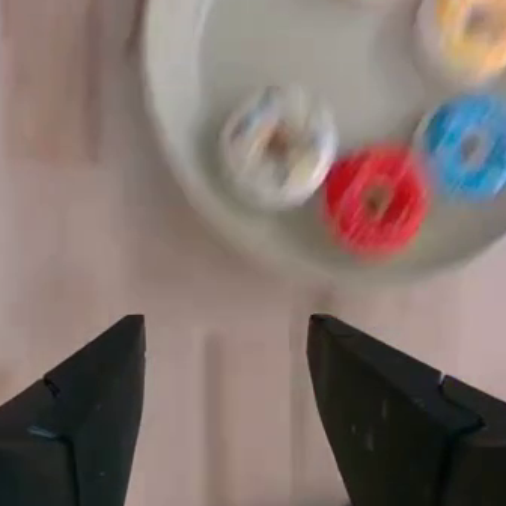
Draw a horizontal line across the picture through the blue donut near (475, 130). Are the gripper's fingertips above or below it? below
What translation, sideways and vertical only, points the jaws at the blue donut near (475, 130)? right by 123 millimeters and up by 33 millimeters
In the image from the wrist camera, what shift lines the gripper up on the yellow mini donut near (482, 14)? right by 125 millimeters and up by 84 millimeters
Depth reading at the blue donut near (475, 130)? 229 millimeters
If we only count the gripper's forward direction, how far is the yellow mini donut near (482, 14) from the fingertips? 157 millimeters
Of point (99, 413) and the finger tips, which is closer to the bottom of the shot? point (99, 413)
